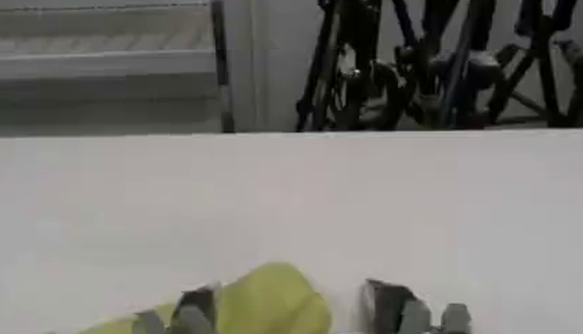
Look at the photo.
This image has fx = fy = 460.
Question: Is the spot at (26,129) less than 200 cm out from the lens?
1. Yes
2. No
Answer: 1.

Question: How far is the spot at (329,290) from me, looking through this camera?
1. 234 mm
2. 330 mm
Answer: 1.

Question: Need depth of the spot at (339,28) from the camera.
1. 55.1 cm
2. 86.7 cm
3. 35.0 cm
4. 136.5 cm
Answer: 2.

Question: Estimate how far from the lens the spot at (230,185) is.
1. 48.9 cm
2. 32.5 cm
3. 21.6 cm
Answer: 2.

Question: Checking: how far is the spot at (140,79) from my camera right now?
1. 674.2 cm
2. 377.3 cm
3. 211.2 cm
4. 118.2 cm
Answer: 4.

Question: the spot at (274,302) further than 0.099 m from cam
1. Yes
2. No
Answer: 1.

